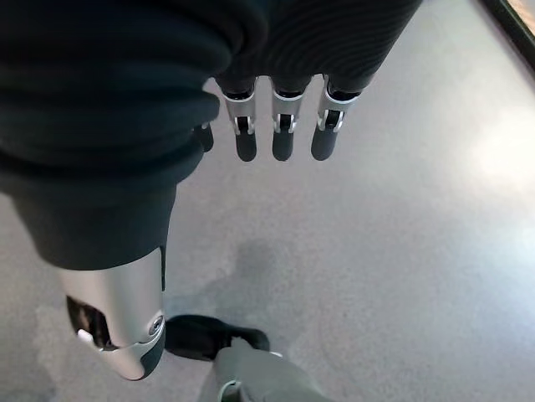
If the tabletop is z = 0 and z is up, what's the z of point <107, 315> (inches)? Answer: 17.2
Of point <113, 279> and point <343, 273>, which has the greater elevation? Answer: point <113, 279>
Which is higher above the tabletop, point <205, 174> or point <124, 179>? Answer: point <124, 179>
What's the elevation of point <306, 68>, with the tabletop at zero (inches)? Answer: 18.9
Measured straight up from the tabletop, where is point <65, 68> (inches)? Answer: 19.9
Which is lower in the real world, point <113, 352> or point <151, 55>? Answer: point <113, 352>
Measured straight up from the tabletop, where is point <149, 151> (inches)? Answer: 19.2
